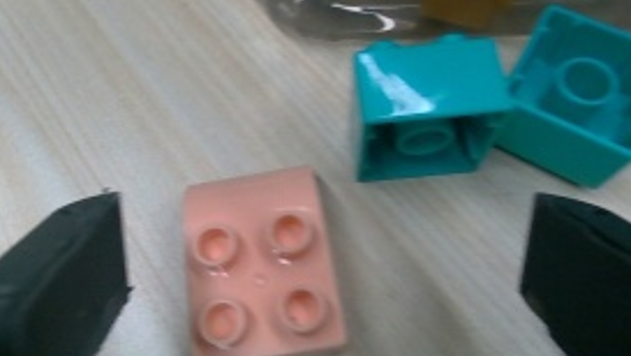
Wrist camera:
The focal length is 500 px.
**Question:** Looking at this photo, is the pink four-stud brick seen at (x=260, y=267) or the spot at (x=625, y=8) farther from where the picture was taken?
**Answer:** The spot at (x=625, y=8).

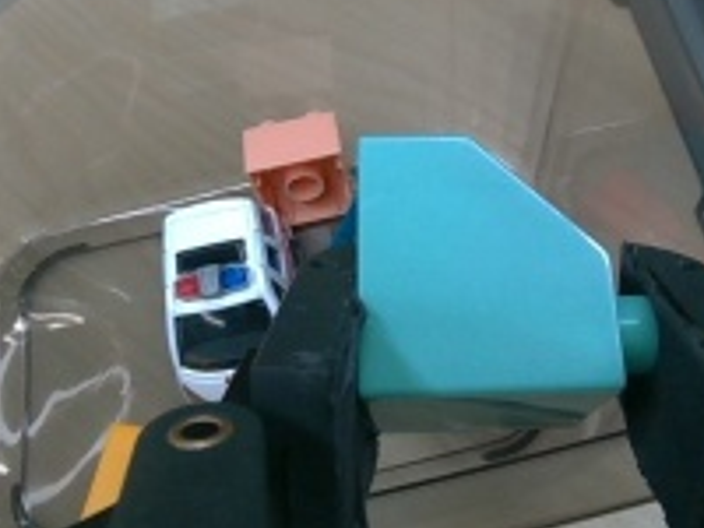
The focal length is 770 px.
**Question:** Looking at this photo, is the spot at (x=205, y=293) or the teal block seen at (x=480, y=293) farther from where the picture was taken?
**Answer:** The spot at (x=205, y=293).

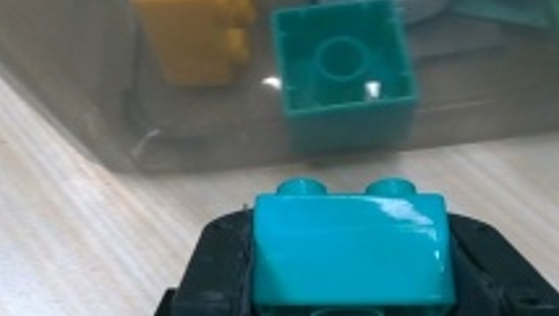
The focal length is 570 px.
**Question:** Looking at this photo, is the spot at (x=77, y=108) or the teal brick seen at (x=351, y=254) farther from where the picture was taken?
**Answer:** The spot at (x=77, y=108).

